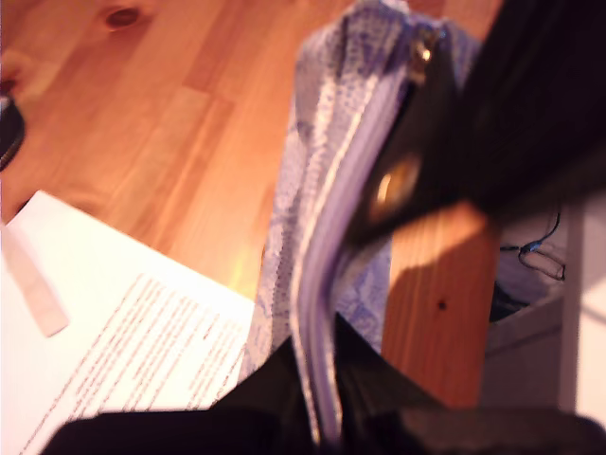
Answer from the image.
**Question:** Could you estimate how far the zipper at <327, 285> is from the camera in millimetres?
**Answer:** 89

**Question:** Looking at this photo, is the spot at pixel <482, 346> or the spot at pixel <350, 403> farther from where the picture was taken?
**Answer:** spot at pixel <482, 346>

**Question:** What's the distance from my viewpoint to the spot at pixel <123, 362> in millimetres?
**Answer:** 273

